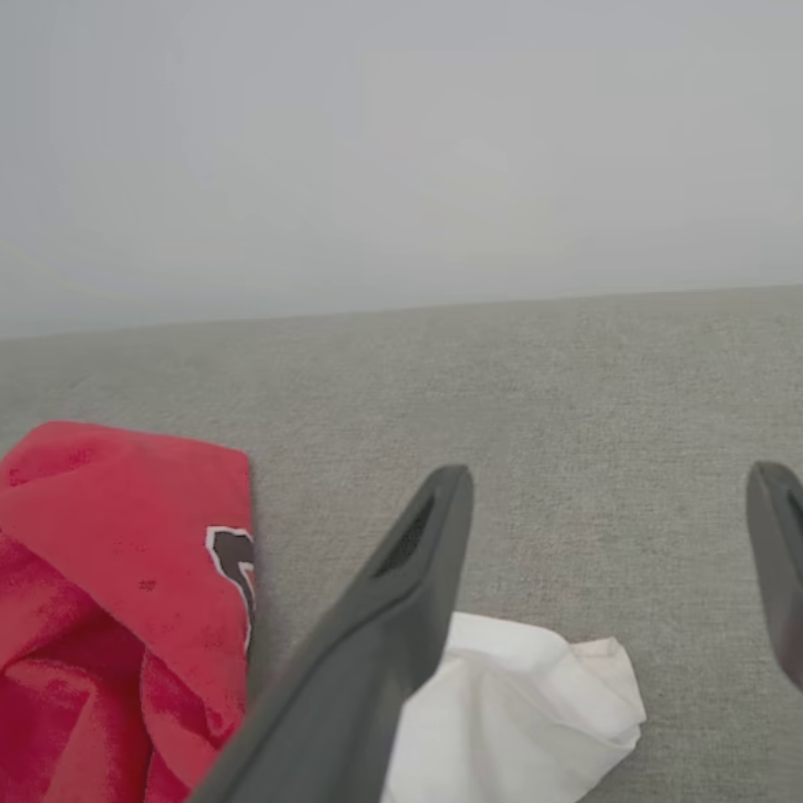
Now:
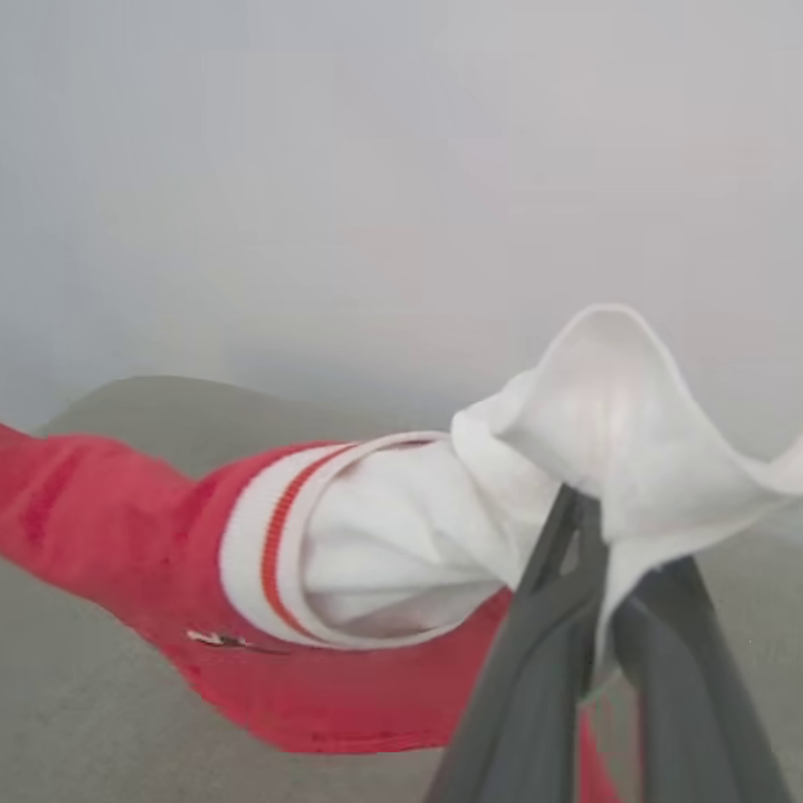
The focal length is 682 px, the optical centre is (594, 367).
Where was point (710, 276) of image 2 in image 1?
[493, 22]
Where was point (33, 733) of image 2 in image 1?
out of view
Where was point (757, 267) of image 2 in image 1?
out of view
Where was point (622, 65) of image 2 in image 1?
out of view
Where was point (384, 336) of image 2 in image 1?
[154, 252]
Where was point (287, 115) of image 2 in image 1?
out of view
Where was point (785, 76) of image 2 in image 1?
out of view
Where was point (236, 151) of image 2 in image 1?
out of view
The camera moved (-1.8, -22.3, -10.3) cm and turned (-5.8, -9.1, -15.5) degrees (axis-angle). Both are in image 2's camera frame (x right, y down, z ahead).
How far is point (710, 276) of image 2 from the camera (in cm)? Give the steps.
Same point in image 1: (493, 22)
Lens distortion: small
With the camera's turn undone = (493, 22) rotated by (5.8, 9.1, 15.5) degrees = (709, -70)
Shift in y = -70 − 276 = -346 px
Pixels from centre = -70 − 367 = -437 px
Depth = (focal length × move down − pixels from centre × move ahead) / shift = (682 × (-22.3) − (-437) × (-10.3)) / (-346) = (-15208.6 − 4501.1) / (-346) = -19709.7 / (-346) = 57.0 cm
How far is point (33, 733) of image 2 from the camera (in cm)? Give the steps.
Same point in image 1: out of view, so can't triangulate
Depth by eye ≈ 42.9 cm
